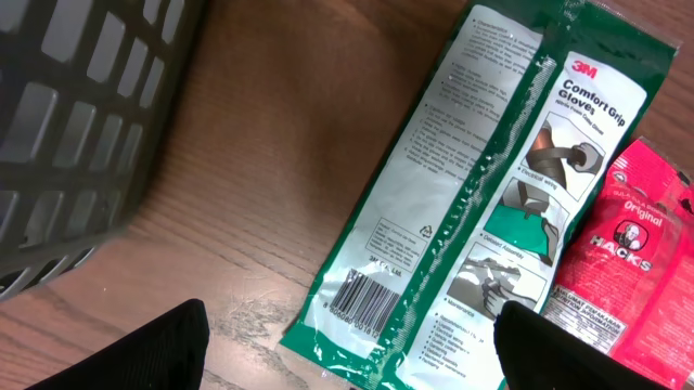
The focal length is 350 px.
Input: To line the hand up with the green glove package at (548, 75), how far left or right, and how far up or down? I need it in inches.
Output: Correction is 5.1 in to the right and 1.8 in up.
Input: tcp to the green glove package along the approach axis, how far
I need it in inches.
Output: 6.4 in forward.
